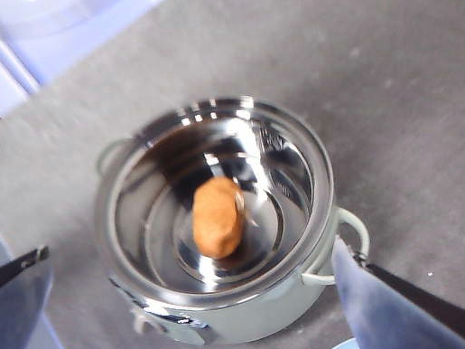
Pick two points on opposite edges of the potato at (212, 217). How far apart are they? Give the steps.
Physical size ≈ 5.9 cm
Edge pixels: (191, 217), (246, 217)
Size in pixels = 246 − 191 = 55 px
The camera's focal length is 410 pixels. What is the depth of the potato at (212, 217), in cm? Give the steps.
Distance from the camera = focal length × physical size / size in pixels = 410 × 5.9 / 55 = 44.0 cm
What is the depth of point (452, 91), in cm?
53.6
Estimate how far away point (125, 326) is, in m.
0.082
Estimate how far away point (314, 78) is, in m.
0.613
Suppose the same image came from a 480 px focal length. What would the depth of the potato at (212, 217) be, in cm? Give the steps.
Distance from the camera = focal length × physical size / size in pixels = 480 × 5.9 / 55 = 51.5 cm
